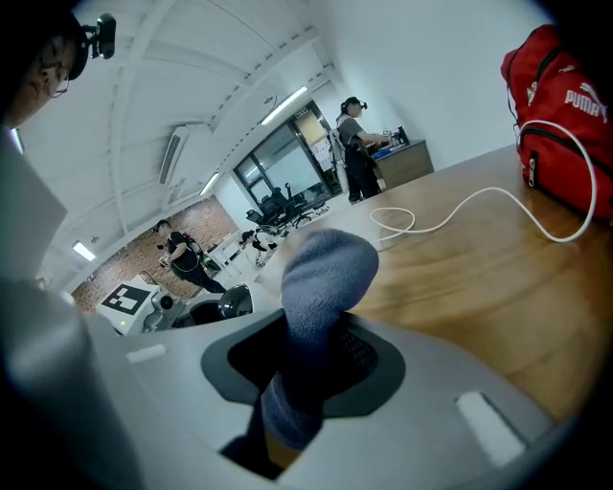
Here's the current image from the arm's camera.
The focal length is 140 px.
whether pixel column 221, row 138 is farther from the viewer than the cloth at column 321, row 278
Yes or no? yes
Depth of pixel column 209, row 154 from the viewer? 286.2 cm
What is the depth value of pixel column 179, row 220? 373.9 cm
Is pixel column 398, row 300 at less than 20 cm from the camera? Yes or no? yes
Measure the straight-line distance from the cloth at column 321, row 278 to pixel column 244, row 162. 536.3 cm
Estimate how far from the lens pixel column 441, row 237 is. 17.4 cm
